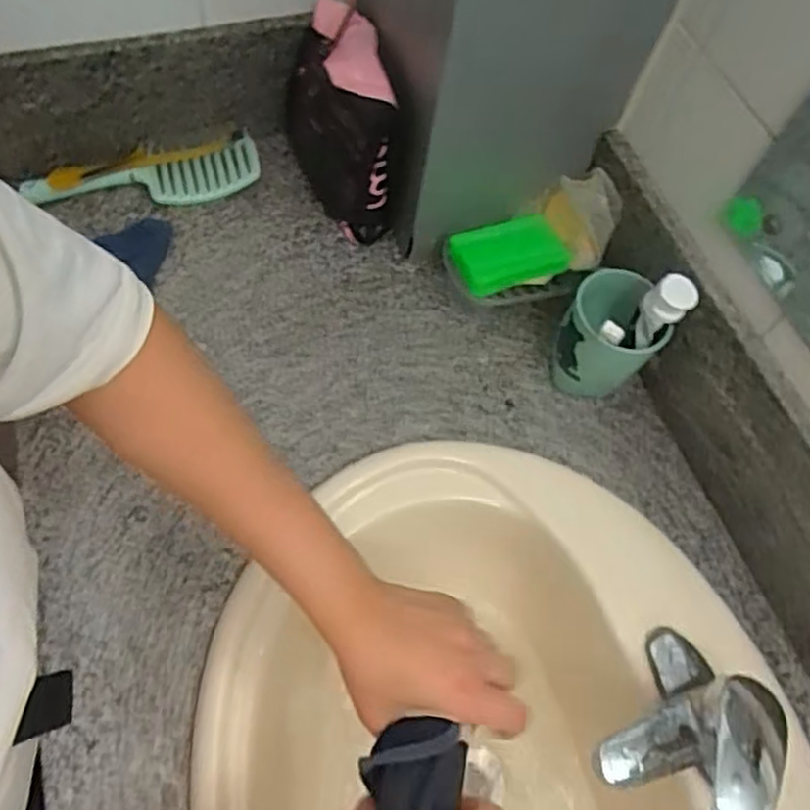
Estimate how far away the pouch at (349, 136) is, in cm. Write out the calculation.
Edge pixels: (348, 3), (348, 238)
Real size ≈ 24.5 cm
Size in pixels = 238 - 3 = 235 px
Focal length ≈ 720 px
Depth = focal length · real size / size in pixels = 720 · 24.5 / 235 = 75.1 cm
